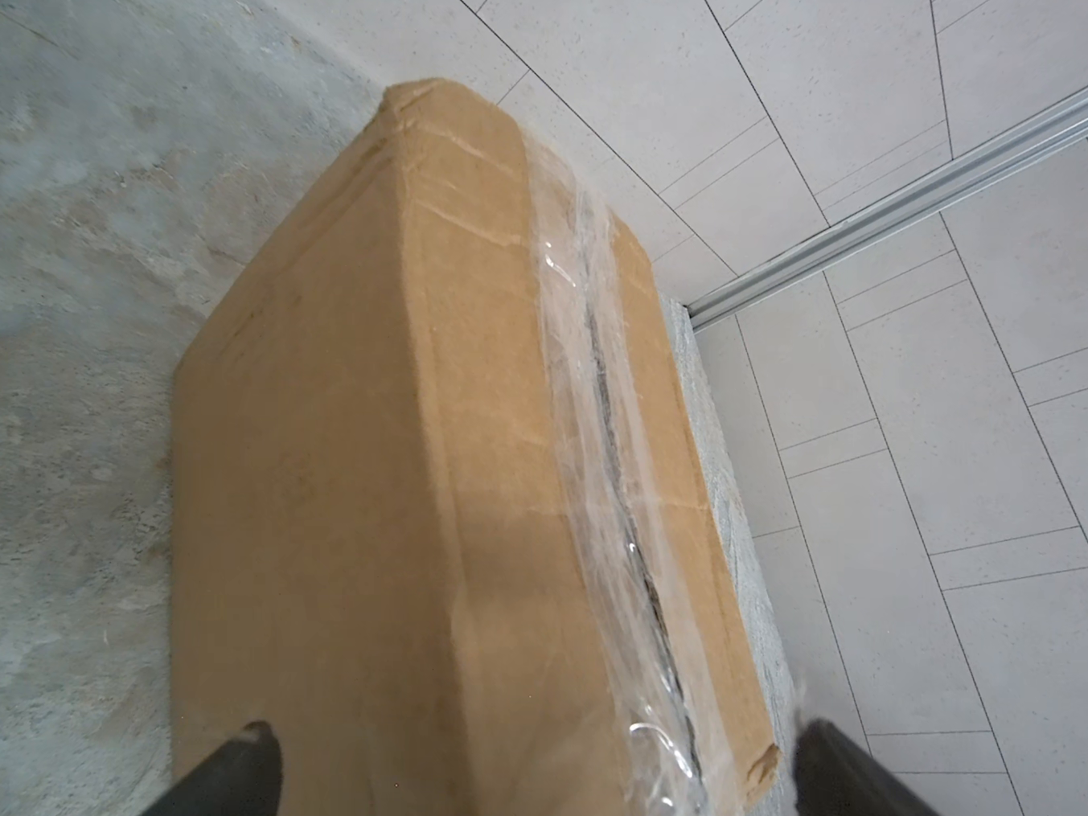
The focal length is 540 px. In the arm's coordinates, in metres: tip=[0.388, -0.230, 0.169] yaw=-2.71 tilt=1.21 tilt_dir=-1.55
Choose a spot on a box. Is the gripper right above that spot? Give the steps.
Box: pixel (415, 512)
Spot straight below the gripper: (526, 753)
Gap right in the picture ≈ -0.024 m
Gap up in the picture ≈ 0.036 m
Picture right, in the arm's axes = (cos(yaw), sin(yaw)) = (cos(-2.71), sin(-2.71)) = (-0.908, -0.418)
Picture up, in the arm's axes = (-sin(yaw), cos(yaw)) = (0.418, -0.908)
Move = gap right · picture right + gap up · picture up = -0.024 · (-0.908, -0.418) + 0.036 · (0.418, -0.908) = (0.037, -0.023) m
Target = tip + move = (0.388, -0.230) + (0.037, -0.023) = (0.425, -0.253) m
Length of the move = √(0.037² + (-0.023)²) = 0.044 m
Lined up (within 0.02 m)? 0.044 ≥ 0.02, so no
